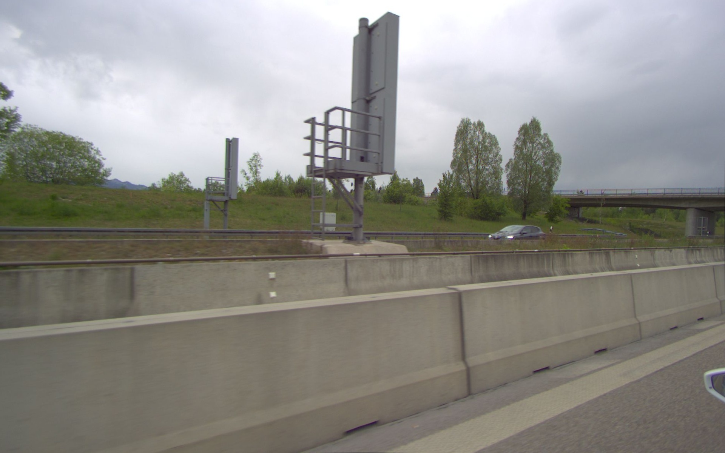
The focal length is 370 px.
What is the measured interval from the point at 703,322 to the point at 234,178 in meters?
19.5

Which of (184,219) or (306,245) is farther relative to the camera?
(184,219)

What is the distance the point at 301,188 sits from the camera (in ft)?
156

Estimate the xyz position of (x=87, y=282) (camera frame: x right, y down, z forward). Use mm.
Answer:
(-3725, 681, 4980)

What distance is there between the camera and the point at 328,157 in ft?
24.3

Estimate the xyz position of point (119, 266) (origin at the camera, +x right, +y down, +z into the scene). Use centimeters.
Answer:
(-346, 51, 524)

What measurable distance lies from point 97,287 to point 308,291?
310cm

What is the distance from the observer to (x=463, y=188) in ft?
171

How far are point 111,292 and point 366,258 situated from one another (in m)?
4.21

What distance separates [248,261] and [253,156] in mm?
42901

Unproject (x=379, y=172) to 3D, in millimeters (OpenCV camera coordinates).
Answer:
(299, -1134, 7706)

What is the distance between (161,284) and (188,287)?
372 mm

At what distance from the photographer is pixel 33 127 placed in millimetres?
32331

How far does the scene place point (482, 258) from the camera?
9.26 meters

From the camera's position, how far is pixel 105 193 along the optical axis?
2572 cm

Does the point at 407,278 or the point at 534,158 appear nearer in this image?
the point at 407,278

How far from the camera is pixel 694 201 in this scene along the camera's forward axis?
69.7 metres

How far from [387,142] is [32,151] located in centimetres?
3541

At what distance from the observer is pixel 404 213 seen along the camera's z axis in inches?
1681

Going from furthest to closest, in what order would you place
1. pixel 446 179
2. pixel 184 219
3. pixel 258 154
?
pixel 258 154, pixel 446 179, pixel 184 219

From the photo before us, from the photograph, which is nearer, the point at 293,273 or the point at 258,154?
the point at 293,273

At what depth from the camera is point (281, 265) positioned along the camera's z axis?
21.1 feet

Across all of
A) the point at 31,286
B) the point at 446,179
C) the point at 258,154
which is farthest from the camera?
the point at 258,154
